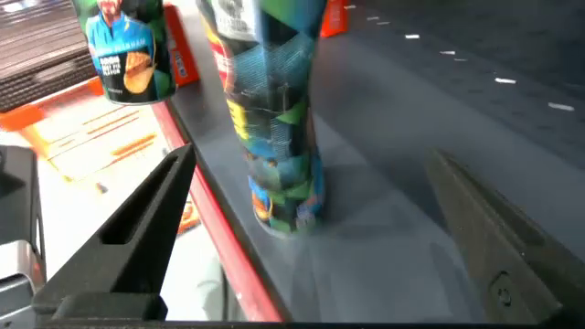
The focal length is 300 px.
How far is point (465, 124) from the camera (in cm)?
33.2
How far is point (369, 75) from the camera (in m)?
0.405
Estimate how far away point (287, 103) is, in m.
0.162
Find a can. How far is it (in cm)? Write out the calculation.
Location: (122, 24)
Edges: (92, 54), (167, 43)
Apparent size = sqrt((167 - 92)^2 + (54 - 43)^2) = 76 px
Real size ≈ 6.2 cm
Distance = focal length * real size / apparent size = 300 * 6.2 / 76 = 24.5 cm
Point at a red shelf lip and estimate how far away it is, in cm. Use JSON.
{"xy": [259, 307], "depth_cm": 21.9}
